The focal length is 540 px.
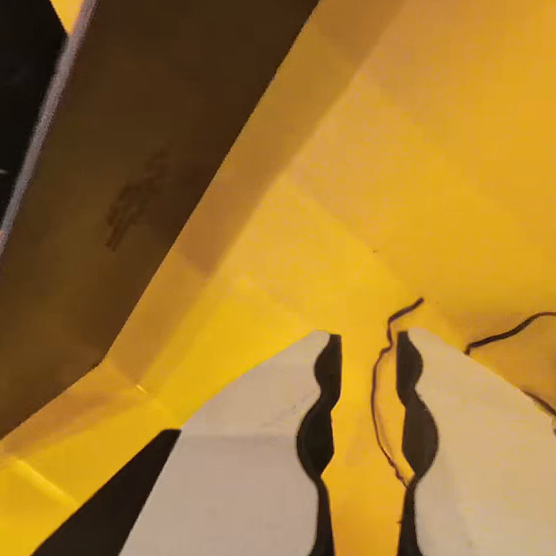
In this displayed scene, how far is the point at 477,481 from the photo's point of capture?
0.07 meters

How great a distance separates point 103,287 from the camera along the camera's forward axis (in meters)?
0.15

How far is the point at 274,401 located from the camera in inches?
3.90

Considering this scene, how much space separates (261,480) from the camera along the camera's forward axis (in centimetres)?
8.0

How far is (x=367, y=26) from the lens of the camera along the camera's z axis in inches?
5.33

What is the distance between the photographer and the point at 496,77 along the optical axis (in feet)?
0.41

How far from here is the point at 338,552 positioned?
195mm

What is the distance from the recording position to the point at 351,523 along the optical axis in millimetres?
192
